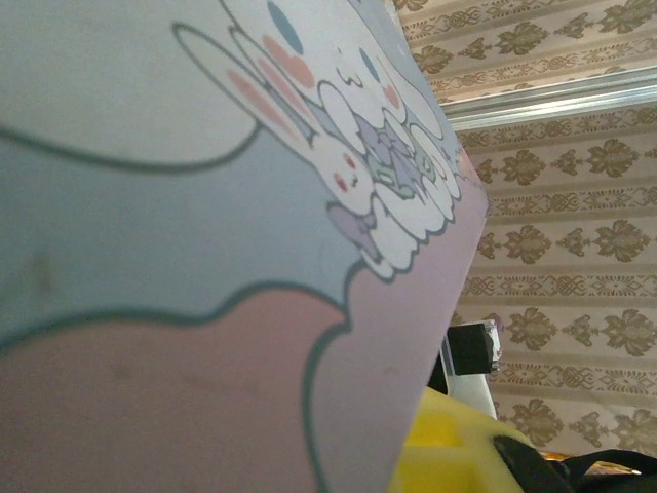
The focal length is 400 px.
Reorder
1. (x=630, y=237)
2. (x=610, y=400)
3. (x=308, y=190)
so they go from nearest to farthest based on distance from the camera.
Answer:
(x=308, y=190)
(x=610, y=400)
(x=630, y=237)

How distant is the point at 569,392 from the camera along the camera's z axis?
0.59 meters

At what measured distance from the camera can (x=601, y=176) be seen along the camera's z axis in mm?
652

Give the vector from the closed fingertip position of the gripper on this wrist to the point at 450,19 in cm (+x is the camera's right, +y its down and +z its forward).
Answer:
(16.8, -36.2, 47.6)

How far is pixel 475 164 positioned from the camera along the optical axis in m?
0.75

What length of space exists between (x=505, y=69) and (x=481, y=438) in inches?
28.88

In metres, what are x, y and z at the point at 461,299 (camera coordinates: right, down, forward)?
(0.225, 0.091, 0.694)

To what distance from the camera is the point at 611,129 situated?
2.182 ft

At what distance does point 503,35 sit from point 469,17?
0.07 meters

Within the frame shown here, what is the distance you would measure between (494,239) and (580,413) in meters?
0.29

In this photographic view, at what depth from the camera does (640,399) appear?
1.830 feet

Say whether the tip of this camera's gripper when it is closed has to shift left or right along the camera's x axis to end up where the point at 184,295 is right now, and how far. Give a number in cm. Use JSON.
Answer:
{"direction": "left", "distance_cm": 1.7}

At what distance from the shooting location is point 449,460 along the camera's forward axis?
0.194 feet

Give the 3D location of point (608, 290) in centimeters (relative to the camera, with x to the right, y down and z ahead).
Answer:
(42.3, 6.6, 60.6)

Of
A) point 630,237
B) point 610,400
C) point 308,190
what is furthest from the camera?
point 630,237

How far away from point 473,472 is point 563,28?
27.54 inches

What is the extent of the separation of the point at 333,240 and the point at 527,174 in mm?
739

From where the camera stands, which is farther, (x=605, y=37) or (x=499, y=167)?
(x=499, y=167)

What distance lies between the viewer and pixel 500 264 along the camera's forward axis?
2.236ft

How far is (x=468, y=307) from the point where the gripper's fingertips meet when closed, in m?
0.64

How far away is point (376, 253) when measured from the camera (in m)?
0.07

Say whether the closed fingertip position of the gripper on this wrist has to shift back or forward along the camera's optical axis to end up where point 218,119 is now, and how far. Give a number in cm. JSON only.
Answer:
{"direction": "back", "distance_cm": 4.0}

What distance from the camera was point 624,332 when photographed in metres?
0.58

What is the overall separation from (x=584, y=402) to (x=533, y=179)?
1.199ft

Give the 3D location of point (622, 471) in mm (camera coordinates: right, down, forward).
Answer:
(145, 112, 198)

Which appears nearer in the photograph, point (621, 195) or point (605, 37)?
point (605, 37)
